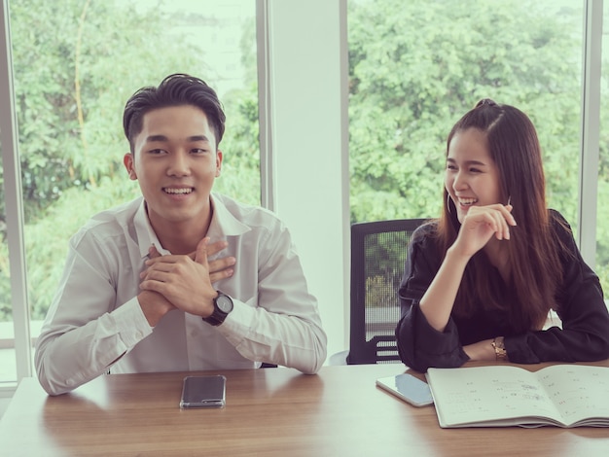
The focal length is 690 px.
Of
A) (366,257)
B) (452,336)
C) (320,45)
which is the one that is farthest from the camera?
(320,45)

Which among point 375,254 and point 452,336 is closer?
point 452,336

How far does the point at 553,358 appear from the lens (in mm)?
1664

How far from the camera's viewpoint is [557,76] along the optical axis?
3094mm

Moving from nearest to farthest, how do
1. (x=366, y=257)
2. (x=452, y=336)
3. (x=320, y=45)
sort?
(x=452, y=336) → (x=366, y=257) → (x=320, y=45)

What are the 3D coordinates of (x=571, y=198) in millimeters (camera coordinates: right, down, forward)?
(1225, -136, 3170)

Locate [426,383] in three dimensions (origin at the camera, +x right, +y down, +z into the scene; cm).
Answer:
(27, 34, 153)

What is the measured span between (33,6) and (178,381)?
2.05 metres

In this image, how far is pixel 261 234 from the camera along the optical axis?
1.85 metres

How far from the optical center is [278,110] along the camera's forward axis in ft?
9.81

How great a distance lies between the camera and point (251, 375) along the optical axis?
1.59m

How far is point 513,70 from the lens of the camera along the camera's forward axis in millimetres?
3082

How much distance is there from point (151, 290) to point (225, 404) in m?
0.34

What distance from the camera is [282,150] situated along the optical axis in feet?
9.89

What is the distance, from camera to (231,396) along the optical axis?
4.83 ft

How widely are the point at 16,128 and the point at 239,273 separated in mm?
1632

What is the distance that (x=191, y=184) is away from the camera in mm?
1728

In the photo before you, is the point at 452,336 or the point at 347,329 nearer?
the point at 452,336

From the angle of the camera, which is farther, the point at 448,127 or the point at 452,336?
the point at 448,127

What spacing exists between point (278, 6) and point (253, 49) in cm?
21

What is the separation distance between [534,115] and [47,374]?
2.43 metres

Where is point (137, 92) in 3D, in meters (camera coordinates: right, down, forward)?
(-0.44, -0.35, 1.81)

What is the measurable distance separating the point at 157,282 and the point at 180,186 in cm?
26
